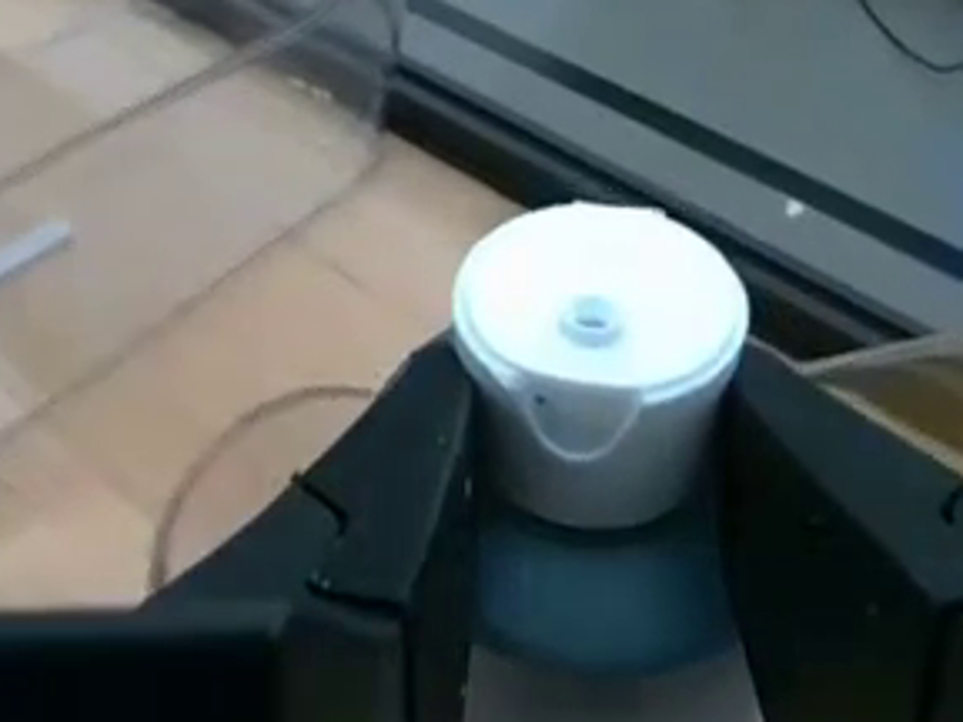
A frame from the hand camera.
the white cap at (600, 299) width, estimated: 0.9 inches
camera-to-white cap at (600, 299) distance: 3.9 inches
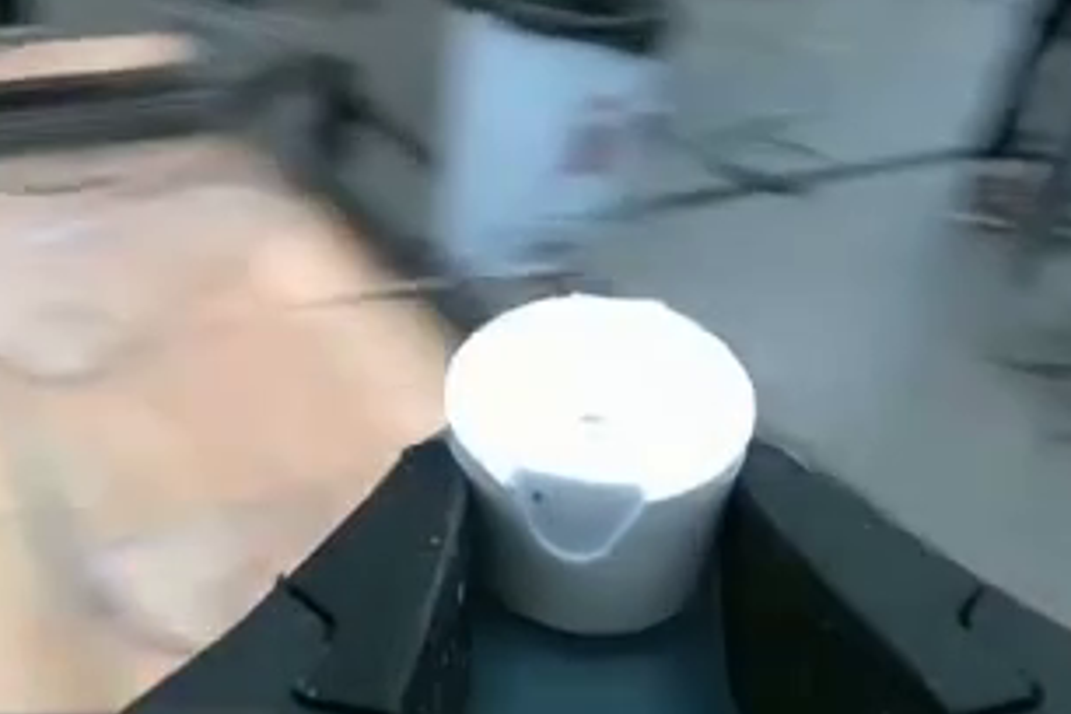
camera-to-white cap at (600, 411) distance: 3.9 inches
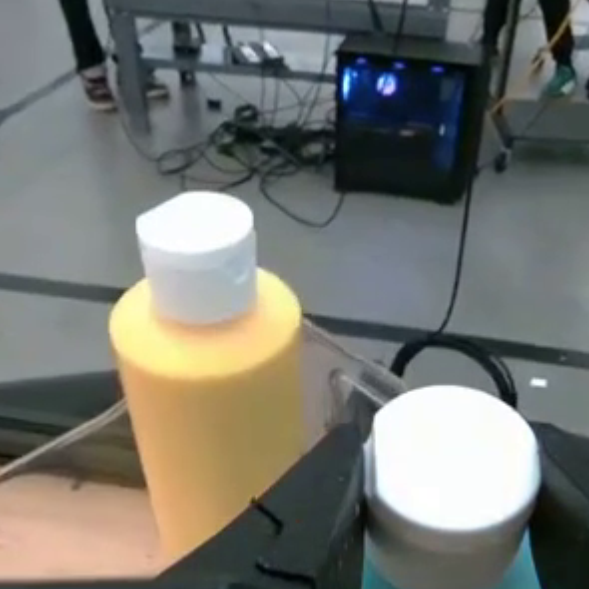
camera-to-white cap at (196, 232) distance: 6.0 inches
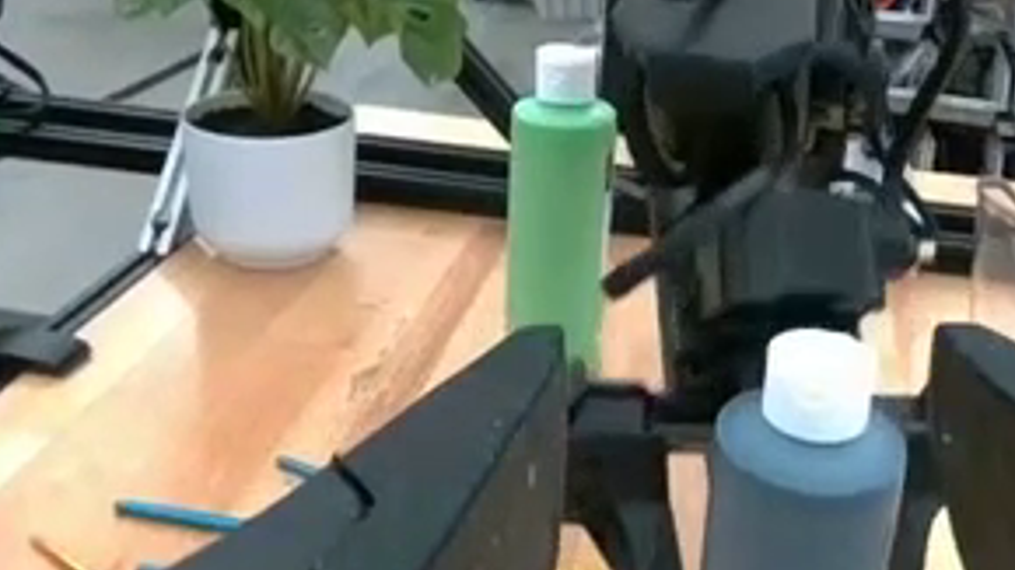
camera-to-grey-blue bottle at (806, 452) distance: 11.0 inches
